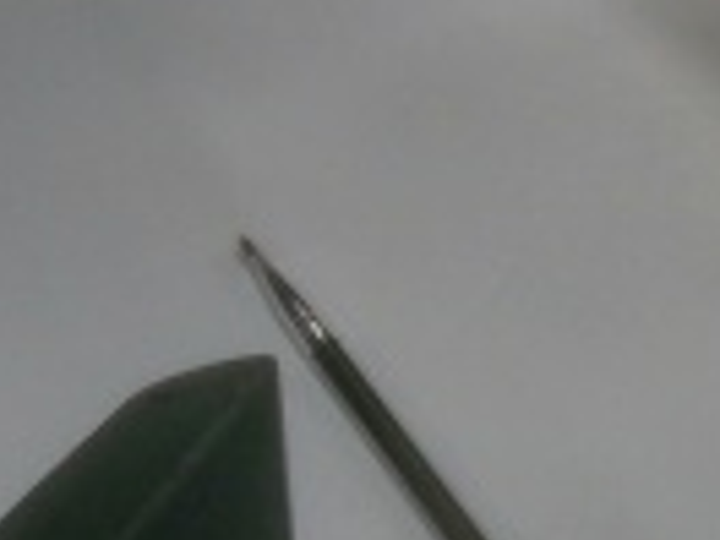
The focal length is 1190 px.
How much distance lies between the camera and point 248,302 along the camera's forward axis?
25.8 centimetres

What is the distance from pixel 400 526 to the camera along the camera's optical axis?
220 mm

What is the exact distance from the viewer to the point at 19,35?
1.059ft

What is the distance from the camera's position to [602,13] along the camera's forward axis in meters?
0.315

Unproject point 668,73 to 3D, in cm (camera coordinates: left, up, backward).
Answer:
(-7.9, 5.0, -29.7)

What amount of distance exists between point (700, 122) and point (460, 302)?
0.270 feet

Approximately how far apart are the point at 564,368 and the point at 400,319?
0.118ft

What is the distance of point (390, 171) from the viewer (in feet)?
0.923

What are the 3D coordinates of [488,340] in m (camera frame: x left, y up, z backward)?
(-0.027, -0.015, -0.246)

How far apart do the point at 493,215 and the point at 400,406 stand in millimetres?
55

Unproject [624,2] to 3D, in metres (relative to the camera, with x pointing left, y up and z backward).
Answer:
(-0.072, 0.072, -0.318)

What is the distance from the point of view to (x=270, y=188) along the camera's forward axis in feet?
0.920

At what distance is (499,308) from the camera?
0.252 meters

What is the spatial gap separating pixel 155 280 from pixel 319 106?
2.48 inches

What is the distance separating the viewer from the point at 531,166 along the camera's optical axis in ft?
0.916

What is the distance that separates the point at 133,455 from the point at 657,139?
8.72 inches

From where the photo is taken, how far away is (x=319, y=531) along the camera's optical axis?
0.725 ft
